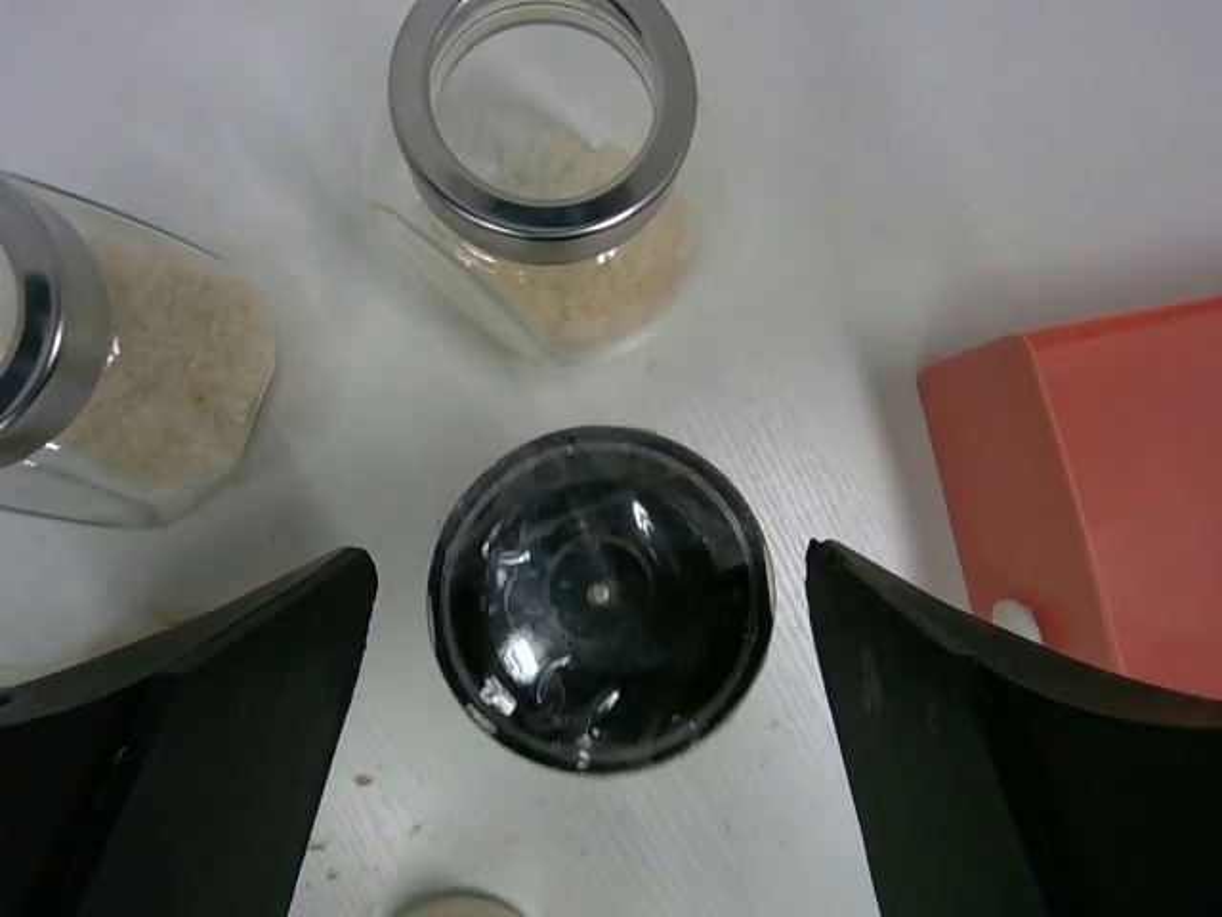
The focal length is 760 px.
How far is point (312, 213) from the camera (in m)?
0.259
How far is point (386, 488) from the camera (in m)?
0.256
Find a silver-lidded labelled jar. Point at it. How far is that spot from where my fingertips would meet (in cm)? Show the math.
Where the fingertips would meet: at (588, 561), depth ≈ 14.9 cm
Silver-lidded labelled jar: at (545, 176), depth ≈ 26.5 cm
Ahead = object depth - fingertip depth = 26.5 - 14.9 = 11.6 cm
Right of the fingertips ≈ -1.9 cm
Down from the fingertips ≈ -12.0 cm
Total distance = √(ahead² + right² + down²) = √(11.6² + (-1.9)² + (-12.0)²) = 16.8 cm
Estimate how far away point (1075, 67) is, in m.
0.285
